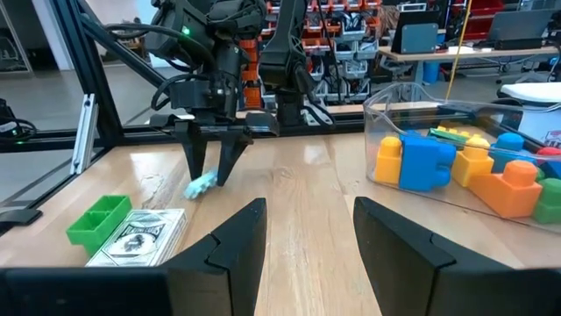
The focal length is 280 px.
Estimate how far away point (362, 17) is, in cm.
185.9
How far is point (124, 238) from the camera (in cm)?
28.8
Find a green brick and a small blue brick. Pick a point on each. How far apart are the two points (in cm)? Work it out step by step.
Green brick: pixel (552, 183), depth: about 28.4 cm
Small blue brick: pixel (429, 154), depth: about 33.8 cm
Offset in the image plane: about 10.2 cm
Depth offset = 33.8 - 28.4 = 5.4 cm
Total distance = sqrt(offset in the image plane^2 + depth offset^2) = sqrt(10.2^2 + 5.4^2) = 11.5 cm
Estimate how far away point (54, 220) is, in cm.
35.4
